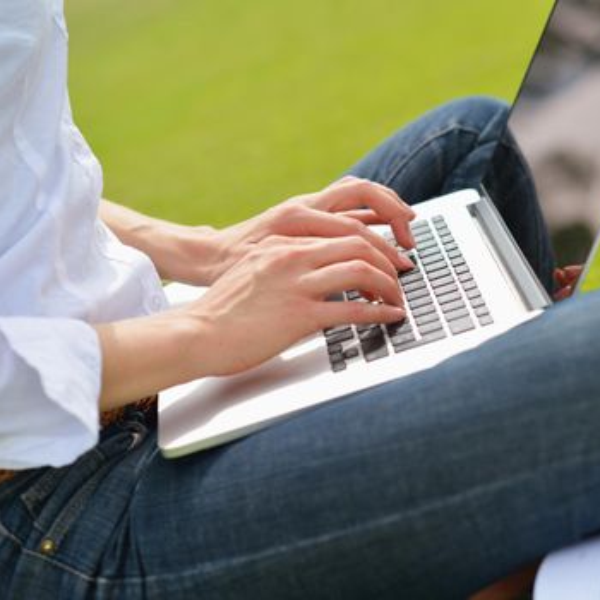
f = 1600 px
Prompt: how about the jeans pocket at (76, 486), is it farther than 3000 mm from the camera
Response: No

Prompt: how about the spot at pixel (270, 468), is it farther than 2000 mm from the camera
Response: No

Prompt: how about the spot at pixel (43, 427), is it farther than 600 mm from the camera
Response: Yes

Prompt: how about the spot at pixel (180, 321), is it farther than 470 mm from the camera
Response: Yes

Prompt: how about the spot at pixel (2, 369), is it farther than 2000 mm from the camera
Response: No

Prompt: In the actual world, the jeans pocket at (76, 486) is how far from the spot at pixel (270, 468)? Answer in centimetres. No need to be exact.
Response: 15 cm

